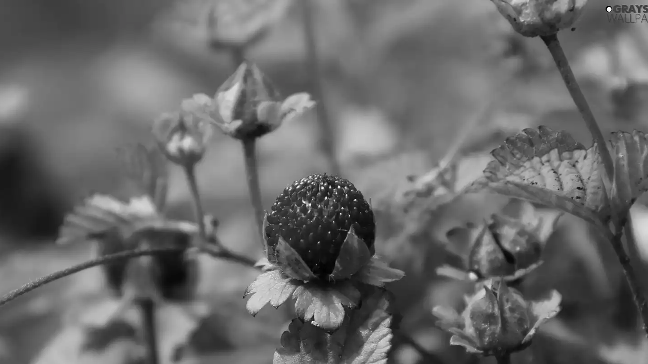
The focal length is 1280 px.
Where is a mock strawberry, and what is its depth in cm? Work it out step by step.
Position in the image: (319, 221)
Edge pixels: (265, 235), (371, 209)
Apparent size = √((371 - 265)² + (235 - 209)²) = 109 px
Real size ≈ 1.2 cm
Distance from the camera = focal length × real size / apparent size = 1280 × 1.2 / 109 = 14.1 cm
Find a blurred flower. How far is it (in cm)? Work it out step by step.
Position in the image: (247, 104)
Edge pixels: (183, 106), (313, 104)
Apparent size = √((313 - 183)² + (106 - 104)²) = 130 px
Real size ≈ 1.5 cm
Distance from the camera = focal length × real size / apparent size = 1280 × 1.5 / 130 = 14.8 cm
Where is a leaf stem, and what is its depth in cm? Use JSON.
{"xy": [65, 274], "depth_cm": 14.6}
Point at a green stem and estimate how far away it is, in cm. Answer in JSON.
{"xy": [609, 171], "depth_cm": 14.0}
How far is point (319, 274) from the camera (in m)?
0.144
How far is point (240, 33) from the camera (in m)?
0.200
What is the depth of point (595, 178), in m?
0.136
